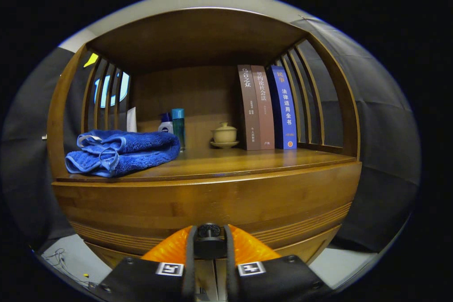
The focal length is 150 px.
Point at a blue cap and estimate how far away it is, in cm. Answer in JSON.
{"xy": [178, 112], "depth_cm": 37.4}
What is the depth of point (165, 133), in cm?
26.2
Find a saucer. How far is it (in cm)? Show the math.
Location: (223, 145)
Endpoints: (211, 144), (236, 144)
Span in the image = 236 - 211 = 25 px
Real span ~ 7.2 cm
Depth = focal length * real span / span in the image = 150 * 7.2 / 25 = 43.2 cm
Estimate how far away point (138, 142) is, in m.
0.191
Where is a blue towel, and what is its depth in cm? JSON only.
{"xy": [124, 158], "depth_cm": 16.0}
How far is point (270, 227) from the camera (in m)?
0.145
